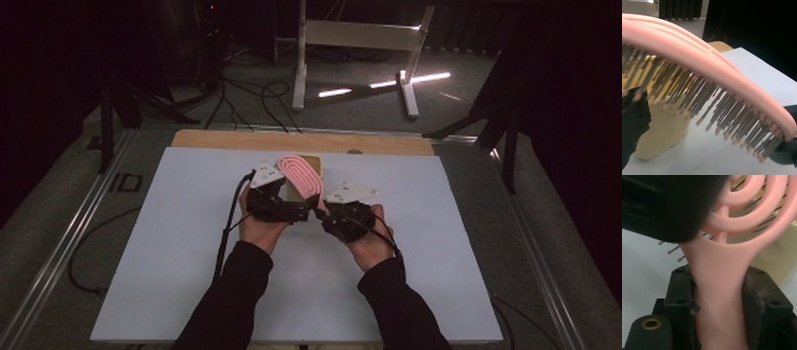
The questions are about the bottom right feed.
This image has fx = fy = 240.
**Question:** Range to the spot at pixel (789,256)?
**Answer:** 187 millimetres

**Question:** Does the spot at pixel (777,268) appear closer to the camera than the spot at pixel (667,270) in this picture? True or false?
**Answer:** true

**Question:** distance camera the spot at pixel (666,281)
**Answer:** 251 millimetres

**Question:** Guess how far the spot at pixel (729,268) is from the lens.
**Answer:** 77 millimetres

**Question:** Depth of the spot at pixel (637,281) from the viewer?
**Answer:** 246 millimetres

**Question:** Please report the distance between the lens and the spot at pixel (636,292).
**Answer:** 238 millimetres

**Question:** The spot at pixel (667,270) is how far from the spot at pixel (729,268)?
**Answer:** 190 millimetres

